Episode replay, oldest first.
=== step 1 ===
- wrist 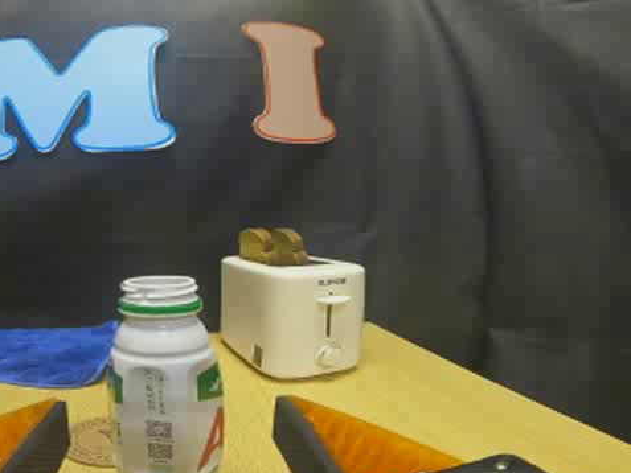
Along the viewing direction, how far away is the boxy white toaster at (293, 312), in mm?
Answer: 446 millimeters
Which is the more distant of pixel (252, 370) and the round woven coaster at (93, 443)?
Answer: pixel (252, 370)
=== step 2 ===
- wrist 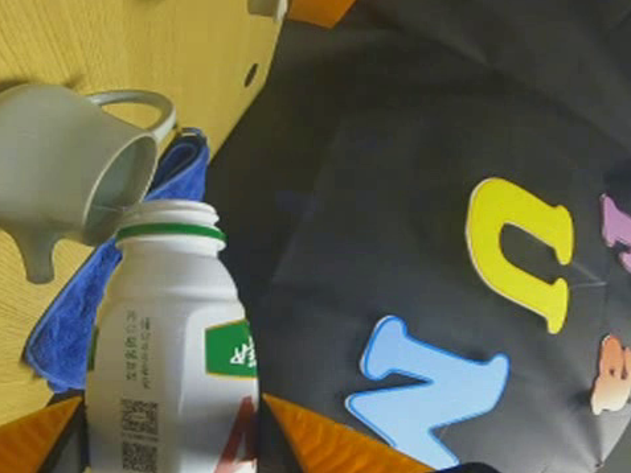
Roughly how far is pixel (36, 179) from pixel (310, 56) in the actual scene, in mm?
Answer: 864 millimeters
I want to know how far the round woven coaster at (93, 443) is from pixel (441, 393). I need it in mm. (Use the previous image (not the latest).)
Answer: 348 millimeters
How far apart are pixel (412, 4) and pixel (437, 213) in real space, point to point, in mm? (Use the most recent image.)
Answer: 575 millimeters
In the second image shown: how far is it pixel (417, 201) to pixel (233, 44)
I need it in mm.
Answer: 514 millimeters
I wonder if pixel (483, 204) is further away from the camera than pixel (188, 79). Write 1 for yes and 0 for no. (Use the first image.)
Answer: 1
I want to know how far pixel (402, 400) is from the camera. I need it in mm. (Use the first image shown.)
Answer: 412 millimeters
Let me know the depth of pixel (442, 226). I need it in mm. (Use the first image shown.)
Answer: 764 millimeters
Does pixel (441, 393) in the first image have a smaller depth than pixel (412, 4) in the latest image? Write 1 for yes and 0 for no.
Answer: 1
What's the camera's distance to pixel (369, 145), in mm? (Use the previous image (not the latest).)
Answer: 751 millimeters
